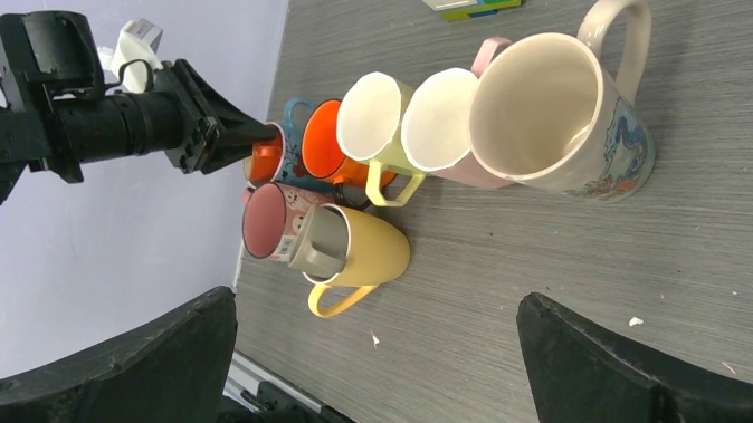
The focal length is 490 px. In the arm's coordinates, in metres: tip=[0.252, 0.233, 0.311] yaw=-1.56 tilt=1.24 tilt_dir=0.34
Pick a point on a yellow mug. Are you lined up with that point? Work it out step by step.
Yellow mug: pixel (379, 247)
Where the gripper would land if lowered vertically: (654, 334)
Gap right in the image ~ -0.224 m
Gap up in the image ~ 0.093 m
Image right, in the arm's axes = (cos(yaw), sin(yaw)) = (cos(-1.56), sin(-1.56)) = (0.011, -1.000)
Image up, in the arm's axes = (-sin(yaw), cos(yaw)) = (1.000, 0.011)
Move = gap right * image right + gap up * image up = -0.224 * (0.011, -1.000) + 0.093 * (1.000, 0.011) = (0.091, 0.225) m
New position = tip + move = (0.252, 0.233) + (0.091, 0.225) = (0.343, 0.458) m
Distance to move = sqrt(0.091**2 + 0.225**2) = 0.243 m
Lined up (within 0.02 m)? 0.243 >= 0.02, so no
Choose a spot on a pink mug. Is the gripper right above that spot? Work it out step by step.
Pink mug: pixel (280, 204)
Where the gripper would land if lowered vertically: (654, 334)
Gap right in the image ~ -0.309 m
Gap up in the image ~ 0.143 m
Image right, in the arm's axes = (cos(yaw), sin(yaw)) = (cos(-1.56), sin(-1.56)) = (0.011, -1.000)
Image up, in the arm's axes = (-sin(yaw), cos(yaw)) = (1.000, 0.011)
Move = gap right * image right + gap up * image up = -0.309 * (0.011, -1.000) + 0.143 * (1.000, 0.011) = (0.140, 0.311) m
New position = tip + move = (0.252, 0.233) + (0.140, 0.311) = (0.392, 0.544) m
Distance to move = sqrt(0.140**2 + 0.311**2) = 0.341 m
Lined up (within 0.02 m)? 0.341 >= 0.02, so no
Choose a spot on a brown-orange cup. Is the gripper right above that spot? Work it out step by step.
Brown-orange cup: pixel (333, 166)
Where the gripper would land if lowered vertically: (654, 334)
Gap right in the image ~ -0.271 m
Gap up in the image ~ 0.186 m
Image right, in the arm's axes = (cos(yaw), sin(yaw)) = (cos(-1.56), sin(-1.56)) = (0.011, -1.000)
Image up, in the arm's axes = (-sin(yaw), cos(yaw)) = (1.000, 0.011)
Move = gap right * image right + gap up * image up = -0.271 * (0.011, -1.000) + 0.186 * (1.000, 0.011) = (0.183, 0.273) m
New position = tip + move = (0.252, 0.233) + (0.183, 0.273) = (0.435, 0.506) m
Distance to move = sqrt(0.183**2 + 0.273**2) = 0.329 m
Lined up (within 0.02 m)? 0.329 >= 0.02, so no
